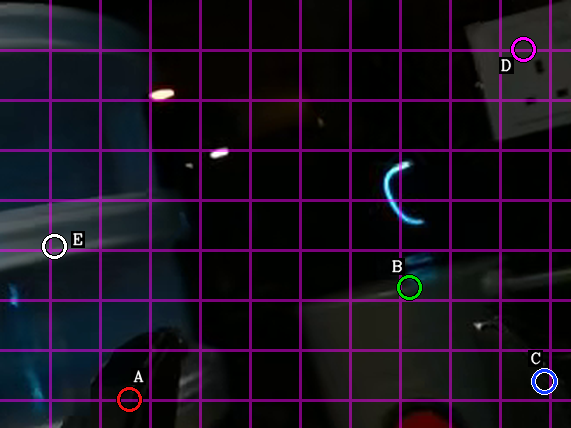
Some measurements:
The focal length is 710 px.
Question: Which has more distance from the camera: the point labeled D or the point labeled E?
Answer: point labeled D

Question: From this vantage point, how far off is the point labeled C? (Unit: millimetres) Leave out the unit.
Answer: 85

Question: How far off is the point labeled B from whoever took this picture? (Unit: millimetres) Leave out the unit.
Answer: 434

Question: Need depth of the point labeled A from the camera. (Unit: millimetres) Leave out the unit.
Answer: 83

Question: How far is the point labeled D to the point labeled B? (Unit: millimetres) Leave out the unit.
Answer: 242

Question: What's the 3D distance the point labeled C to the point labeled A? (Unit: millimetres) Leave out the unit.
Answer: 50

